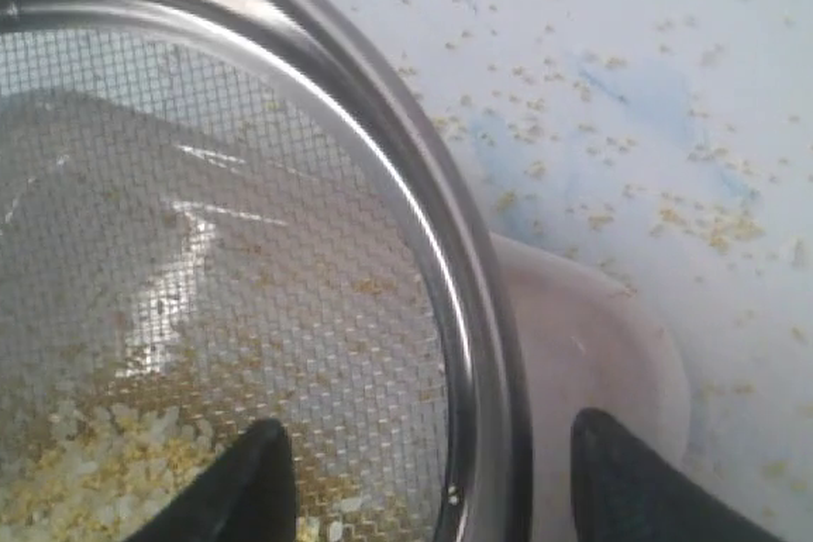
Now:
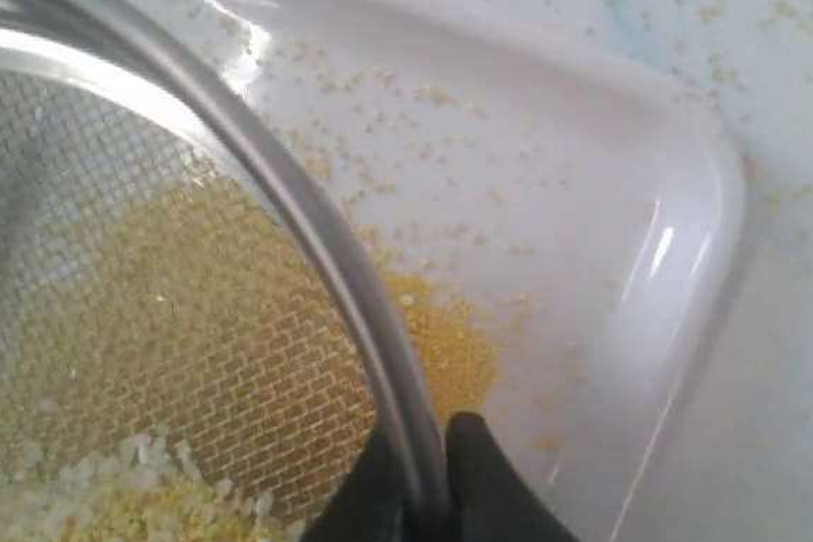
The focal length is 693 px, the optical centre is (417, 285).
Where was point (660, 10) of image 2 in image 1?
[554, 218]
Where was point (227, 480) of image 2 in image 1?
out of view
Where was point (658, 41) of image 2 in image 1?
[555, 246]
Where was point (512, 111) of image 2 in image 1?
[418, 314]
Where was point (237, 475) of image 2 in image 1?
out of view
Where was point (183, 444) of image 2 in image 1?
out of view
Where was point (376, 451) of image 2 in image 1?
on the gripper
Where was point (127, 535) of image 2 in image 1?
out of view
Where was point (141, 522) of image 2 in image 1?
out of view
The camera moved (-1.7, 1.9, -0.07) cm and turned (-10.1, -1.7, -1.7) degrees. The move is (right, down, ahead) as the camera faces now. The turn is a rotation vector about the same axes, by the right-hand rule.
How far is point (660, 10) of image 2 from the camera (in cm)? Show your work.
In image 1: (554, 218)
Lens distortion: small
With the camera's turn undone = (554, 218) rotated by (10.1, 1.7, 1.7) degrees = (584, 95)
Parallax in y = 95 - 10 = 85 px
Pixels from centre = 95 - 285 = -190 px
Depth = (focal length * move down - pixels from centre * move ahead) / parallax = (693 * 1.9 - (-190) * (-0.07)) / 85 = (1316.7 - 13.3) / 85 = 1303.4 / 85 = 15.3 cm
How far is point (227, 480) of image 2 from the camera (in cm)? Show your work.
In image 1: out of view, so can't triangulate
Depth by eye ~ 14.9 cm
